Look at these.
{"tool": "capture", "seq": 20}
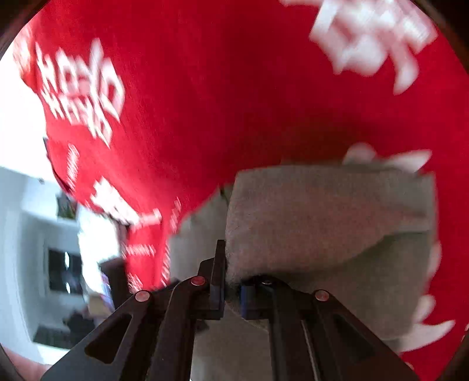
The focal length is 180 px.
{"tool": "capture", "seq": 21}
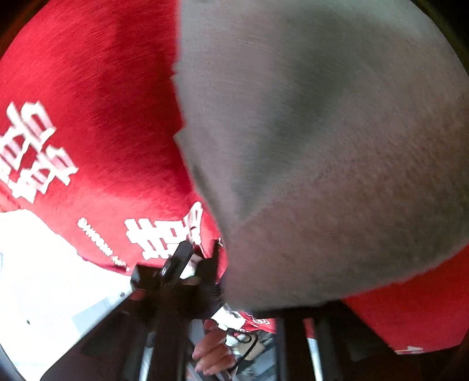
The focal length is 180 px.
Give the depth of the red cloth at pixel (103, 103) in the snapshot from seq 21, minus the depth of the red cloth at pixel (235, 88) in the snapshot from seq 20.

3.1 cm

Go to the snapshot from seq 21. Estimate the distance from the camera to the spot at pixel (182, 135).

25.7 cm

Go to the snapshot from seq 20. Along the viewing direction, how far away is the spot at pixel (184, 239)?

39.0 cm

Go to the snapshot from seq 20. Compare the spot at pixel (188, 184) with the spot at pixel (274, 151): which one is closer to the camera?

the spot at pixel (274, 151)

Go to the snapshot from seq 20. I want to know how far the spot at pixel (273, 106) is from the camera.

17.6 cm

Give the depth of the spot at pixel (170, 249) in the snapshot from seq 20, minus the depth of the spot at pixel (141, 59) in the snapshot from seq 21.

24.4 cm

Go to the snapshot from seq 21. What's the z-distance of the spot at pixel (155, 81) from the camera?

21.8 cm

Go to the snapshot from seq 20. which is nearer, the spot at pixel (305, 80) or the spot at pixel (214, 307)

the spot at pixel (214, 307)

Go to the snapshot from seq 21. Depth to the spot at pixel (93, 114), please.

20.5 cm

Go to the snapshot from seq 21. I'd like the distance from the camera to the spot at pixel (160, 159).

34.0 cm

